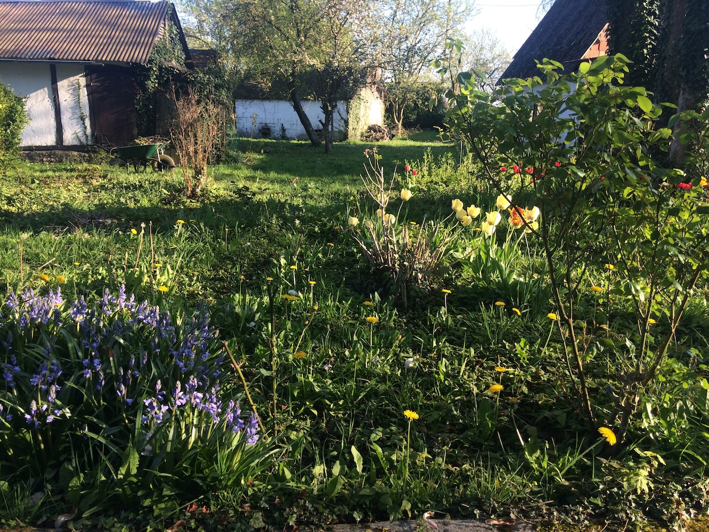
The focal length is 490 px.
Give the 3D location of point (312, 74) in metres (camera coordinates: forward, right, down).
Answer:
(19.94, -1.68, -7.74)

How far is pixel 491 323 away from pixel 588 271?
1408 mm

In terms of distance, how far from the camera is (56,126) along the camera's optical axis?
14.1 m

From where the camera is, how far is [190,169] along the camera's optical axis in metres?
8.45

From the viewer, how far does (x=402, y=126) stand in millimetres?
32969

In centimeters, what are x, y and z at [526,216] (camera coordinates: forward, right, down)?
(269, 94, -27)

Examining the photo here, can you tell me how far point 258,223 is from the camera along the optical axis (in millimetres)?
5500

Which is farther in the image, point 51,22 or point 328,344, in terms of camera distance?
point 51,22

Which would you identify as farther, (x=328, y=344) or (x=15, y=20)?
(x=15, y=20)

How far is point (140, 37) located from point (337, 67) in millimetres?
6145

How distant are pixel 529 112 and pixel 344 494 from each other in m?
1.65

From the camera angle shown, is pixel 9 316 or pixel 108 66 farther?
pixel 108 66

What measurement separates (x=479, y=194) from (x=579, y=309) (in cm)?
328

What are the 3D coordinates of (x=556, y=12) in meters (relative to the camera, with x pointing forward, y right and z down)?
(21.69, 8.88, -11.11)

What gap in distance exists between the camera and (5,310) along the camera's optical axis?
2.97 meters

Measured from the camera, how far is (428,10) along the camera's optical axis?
22.8 m

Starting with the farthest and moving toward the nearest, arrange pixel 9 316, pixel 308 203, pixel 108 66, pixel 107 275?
pixel 108 66
pixel 308 203
pixel 107 275
pixel 9 316

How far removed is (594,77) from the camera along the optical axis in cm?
173

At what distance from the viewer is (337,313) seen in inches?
133

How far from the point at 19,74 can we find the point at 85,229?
473 inches

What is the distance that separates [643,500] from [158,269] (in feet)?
11.4

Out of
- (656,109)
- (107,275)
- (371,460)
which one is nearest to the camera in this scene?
(656,109)

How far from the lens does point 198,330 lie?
2.62 meters
